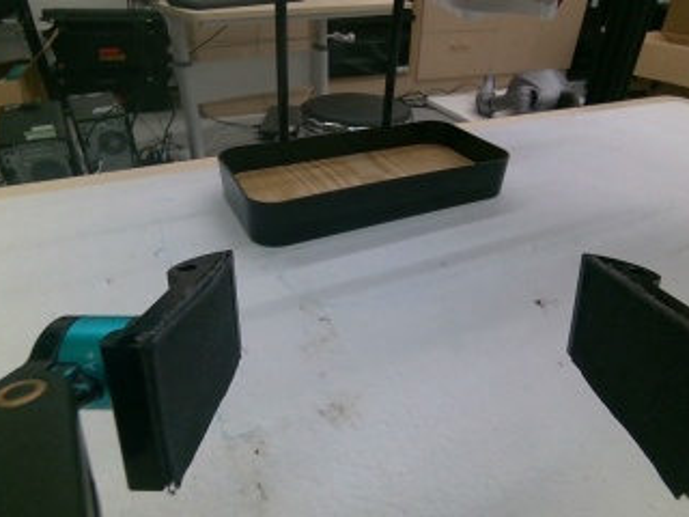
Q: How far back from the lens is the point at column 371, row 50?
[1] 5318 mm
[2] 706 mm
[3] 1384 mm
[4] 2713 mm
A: 4
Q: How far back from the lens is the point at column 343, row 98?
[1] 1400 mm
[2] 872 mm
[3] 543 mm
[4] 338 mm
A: 1
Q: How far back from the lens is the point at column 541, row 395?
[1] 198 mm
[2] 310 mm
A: 1
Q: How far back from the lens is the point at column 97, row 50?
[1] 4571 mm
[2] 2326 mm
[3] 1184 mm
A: 2
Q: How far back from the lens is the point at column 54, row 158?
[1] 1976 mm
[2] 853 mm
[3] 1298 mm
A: 3
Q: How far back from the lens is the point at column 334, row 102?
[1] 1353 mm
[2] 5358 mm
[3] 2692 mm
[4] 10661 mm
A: 1
